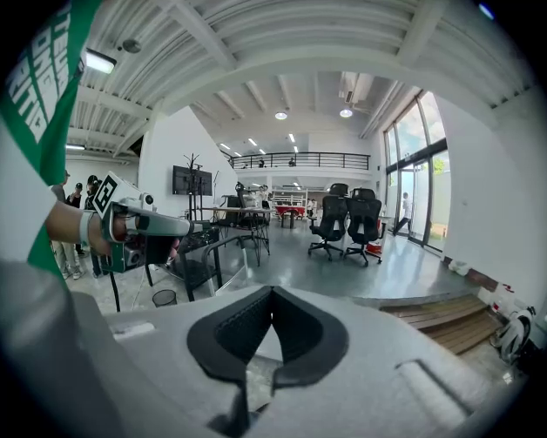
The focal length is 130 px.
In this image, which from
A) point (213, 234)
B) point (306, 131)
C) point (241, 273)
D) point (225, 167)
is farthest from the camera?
point (306, 131)

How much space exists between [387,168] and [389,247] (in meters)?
4.052

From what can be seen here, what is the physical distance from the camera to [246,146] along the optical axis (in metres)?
6.808

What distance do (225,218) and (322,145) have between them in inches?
231.87

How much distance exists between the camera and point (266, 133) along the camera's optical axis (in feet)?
20.471

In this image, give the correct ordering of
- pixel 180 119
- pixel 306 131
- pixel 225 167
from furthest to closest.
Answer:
pixel 306 131
pixel 225 167
pixel 180 119

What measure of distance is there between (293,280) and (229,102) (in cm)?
763.2

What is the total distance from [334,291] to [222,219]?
393.1 centimetres

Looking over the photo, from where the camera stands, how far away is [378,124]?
14.140 ft

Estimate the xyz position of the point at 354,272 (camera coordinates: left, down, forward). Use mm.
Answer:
(-1098, 721, 1553)

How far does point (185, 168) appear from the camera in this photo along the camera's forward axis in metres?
2.867

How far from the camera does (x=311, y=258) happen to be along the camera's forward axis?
203.5 cm

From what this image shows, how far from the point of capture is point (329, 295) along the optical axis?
3.693 feet

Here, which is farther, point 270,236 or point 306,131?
point 306,131

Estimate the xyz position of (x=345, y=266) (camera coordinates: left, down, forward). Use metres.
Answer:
(-1.072, 0.699, 1.755)

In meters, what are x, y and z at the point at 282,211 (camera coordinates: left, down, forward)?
(-0.313, -0.267, 4.471)

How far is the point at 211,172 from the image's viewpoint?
3644 mm

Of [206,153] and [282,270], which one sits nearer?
[282,270]

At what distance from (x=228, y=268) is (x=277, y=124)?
23.431 ft

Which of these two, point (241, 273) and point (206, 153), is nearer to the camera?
point (241, 273)

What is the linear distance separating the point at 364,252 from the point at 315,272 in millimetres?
1016

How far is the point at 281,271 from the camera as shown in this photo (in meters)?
1.609

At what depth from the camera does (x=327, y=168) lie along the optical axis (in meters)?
5.988
